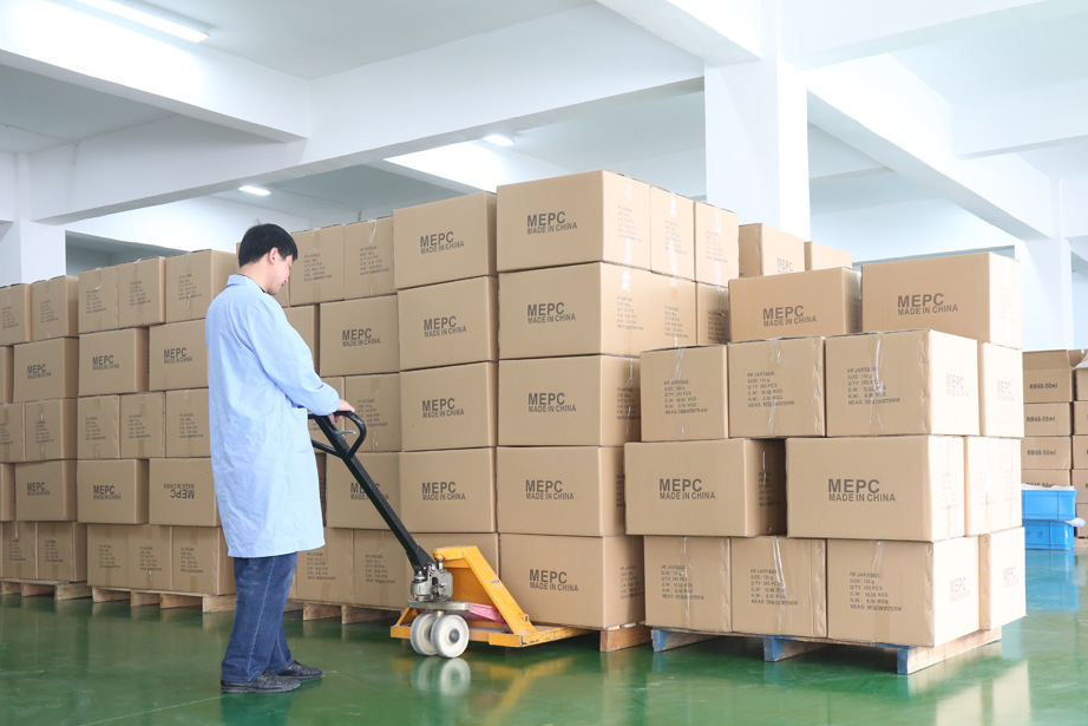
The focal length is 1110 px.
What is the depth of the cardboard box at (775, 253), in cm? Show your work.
Endpoints: (738, 250), (804, 250)
Physical size ≈ 33.5 cm
Apparent size = 804 − 738 = 66 px
Depth = focal length × physical size ÷ apparent size = 1110 × 33.5 ÷ 66 = 563.4 cm
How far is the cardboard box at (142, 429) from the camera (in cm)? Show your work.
Endpoints: (142, 392), (142, 458)
Physical size ≈ 39.9 cm
Apparent size = 458 − 392 = 66 px
Depth = focal length × physical size ÷ apparent size = 1110 × 39.9 ÷ 66 = 671.0 cm
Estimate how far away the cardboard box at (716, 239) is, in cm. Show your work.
Endpoints: (716, 207), (716, 285)
Physical size ≈ 38.1 cm
Apparent size = 285 − 207 = 78 px
Depth = focal length × physical size ÷ apparent size = 1110 × 38.1 ÷ 78 = 542.2 cm
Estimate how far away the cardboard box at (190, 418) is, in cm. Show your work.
Endpoints: (187, 389), (187, 457)
Physical size ≈ 39.3 cm
Apparent size = 457 − 389 = 68 px
Depth = focal length × physical size ÷ apparent size = 1110 × 39.3 ÷ 68 = 641.5 cm
